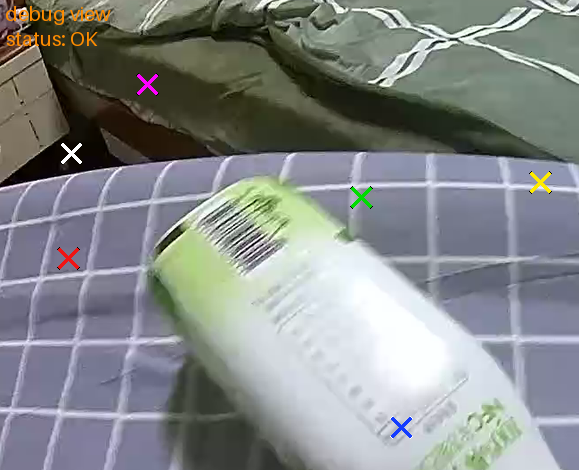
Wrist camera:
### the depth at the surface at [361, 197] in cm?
18.8

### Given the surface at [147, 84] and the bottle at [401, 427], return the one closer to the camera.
bottle at [401, 427]

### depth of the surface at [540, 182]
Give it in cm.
17.7

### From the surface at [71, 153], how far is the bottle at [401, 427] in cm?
186.9

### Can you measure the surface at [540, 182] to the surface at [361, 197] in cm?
6.2

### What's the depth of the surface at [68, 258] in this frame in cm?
21.4

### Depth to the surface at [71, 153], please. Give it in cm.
176.5

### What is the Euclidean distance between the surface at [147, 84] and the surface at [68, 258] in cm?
96.6

